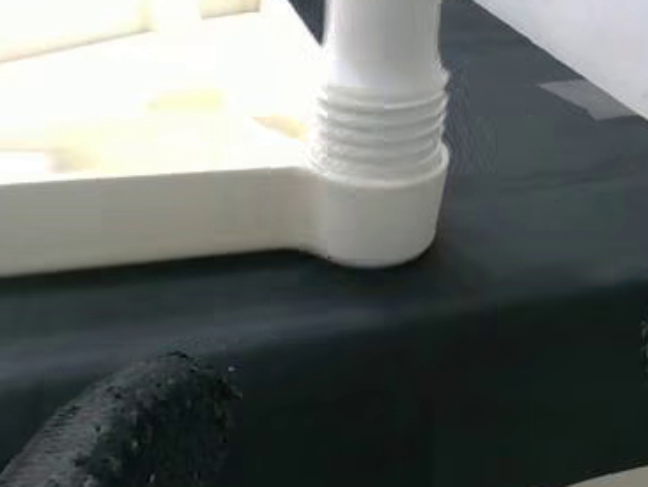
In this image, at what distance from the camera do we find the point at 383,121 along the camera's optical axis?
0.781 feet

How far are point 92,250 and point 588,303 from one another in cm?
16.9

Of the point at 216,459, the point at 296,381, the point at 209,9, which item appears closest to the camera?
the point at 216,459

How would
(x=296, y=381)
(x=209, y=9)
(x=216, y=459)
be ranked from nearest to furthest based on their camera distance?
(x=216, y=459)
(x=296, y=381)
(x=209, y=9)

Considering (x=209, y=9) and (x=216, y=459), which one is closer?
(x=216, y=459)

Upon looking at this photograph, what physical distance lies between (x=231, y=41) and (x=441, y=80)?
0.217 metres

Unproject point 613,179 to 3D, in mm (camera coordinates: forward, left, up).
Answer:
(330, -136, 30)

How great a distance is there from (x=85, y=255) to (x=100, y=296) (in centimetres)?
1.5

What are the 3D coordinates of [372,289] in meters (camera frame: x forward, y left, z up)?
(0.247, -0.017, -0.016)

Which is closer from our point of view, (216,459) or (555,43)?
(216,459)

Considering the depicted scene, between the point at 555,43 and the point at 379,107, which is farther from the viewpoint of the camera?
the point at 555,43

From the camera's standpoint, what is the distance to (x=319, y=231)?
25.8cm

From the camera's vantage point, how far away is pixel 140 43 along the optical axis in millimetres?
431

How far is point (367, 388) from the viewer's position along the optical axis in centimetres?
22.1

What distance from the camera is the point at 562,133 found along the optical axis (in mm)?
375

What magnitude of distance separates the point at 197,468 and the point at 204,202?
16.5cm

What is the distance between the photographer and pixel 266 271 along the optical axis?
0.833 feet

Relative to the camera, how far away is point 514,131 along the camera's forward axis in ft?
1.229

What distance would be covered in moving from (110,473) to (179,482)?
0.018 m

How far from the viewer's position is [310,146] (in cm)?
25.6

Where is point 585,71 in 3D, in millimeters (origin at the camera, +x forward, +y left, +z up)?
(519, -190, 124)

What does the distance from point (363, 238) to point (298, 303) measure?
0.034 m

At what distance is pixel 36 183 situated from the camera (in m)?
0.235
